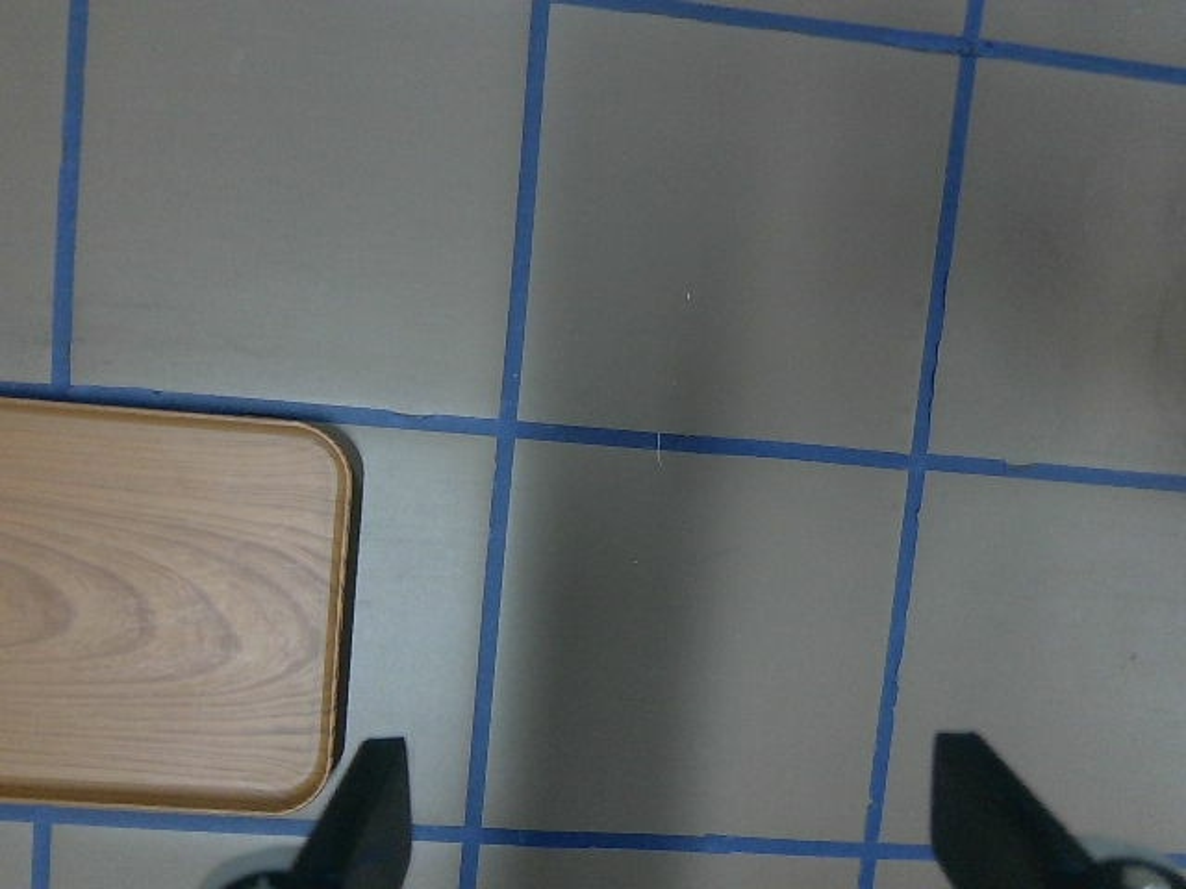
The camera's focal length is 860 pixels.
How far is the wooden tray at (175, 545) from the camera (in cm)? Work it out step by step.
Physical size ≈ 22.5 cm
Edge pixels: (156, 807), (178, 413)
Size in the image = √((178 - 156)² + (807 - 413)²) = 395 px
Depth = focal length · physical size / size in the image = 860 · 22.5 / 395 = 49.0 cm
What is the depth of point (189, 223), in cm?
46.4
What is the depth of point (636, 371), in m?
0.49
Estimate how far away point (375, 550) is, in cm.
48.6
